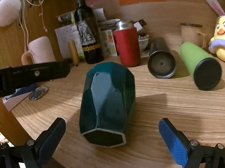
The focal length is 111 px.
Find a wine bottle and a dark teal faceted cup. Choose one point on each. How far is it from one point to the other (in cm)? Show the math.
Wine bottle: at (86, 30), depth ≈ 32.8 cm
Dark teal faceted cup: at (108, 102), depth ≈ 10.4 cm
Gap across the image ≈ 22.2 cm
Depth gap = 32.8 − 10.4 = 22.4 cm
Distance = √(gap across the image² + depth gap²) = √(22.2² + 22.4²) = 31.5 cm
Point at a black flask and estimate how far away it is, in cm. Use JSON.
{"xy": [162, 61], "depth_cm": 21.1}
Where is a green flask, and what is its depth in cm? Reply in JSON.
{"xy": [202, 66], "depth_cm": 13.9}
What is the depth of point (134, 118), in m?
0.150
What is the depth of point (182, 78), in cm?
21.1
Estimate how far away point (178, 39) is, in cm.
37.4
